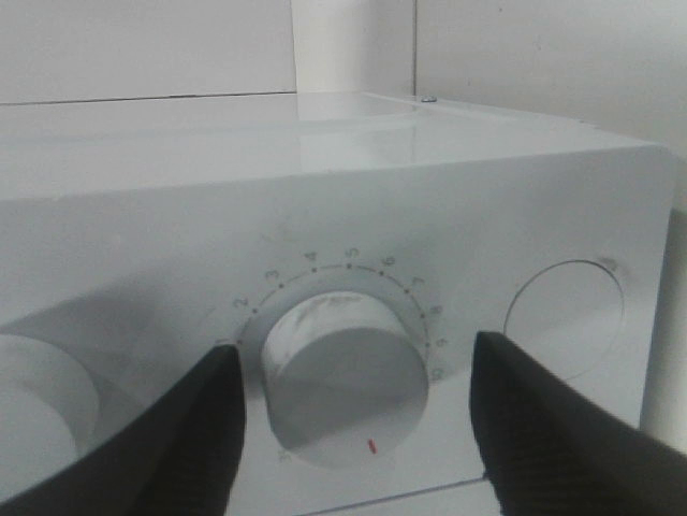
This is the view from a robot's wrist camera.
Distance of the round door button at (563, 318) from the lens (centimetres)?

14.1 centimetres

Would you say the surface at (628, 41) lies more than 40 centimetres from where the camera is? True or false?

false

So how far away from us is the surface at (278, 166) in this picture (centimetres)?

12.6 centimetres

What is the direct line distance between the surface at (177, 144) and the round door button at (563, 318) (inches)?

4.6 inches

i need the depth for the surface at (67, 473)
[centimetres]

7.2 centimetres

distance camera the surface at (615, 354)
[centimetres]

14.8 centimetres

